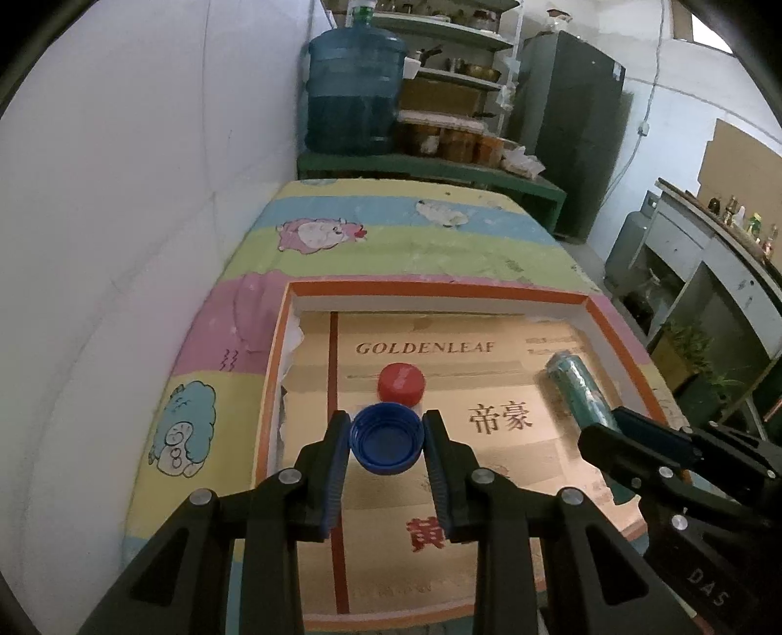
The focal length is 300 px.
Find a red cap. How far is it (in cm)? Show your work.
Location: (401, 384)
Edge pixels: (378, 379), (425, 388)
Span in pixels = sqrt((425 - 378)^2 + (388 - 379)^2) = 48 px
True span ≈ 3.0 cm
Distance = focal length * true span / span in pixels = 300 * 3.0 / 48 = 18.8 cm
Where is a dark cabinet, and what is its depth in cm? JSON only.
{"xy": [572, 122], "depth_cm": 121.2}
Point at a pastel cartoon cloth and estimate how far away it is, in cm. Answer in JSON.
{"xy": [391, 235], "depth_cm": 37.1}
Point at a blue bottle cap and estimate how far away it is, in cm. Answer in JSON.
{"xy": [386, 443], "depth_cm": 11.9}
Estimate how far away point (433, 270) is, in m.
0.319
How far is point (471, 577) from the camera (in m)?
0.120
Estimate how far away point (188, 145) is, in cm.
18.4
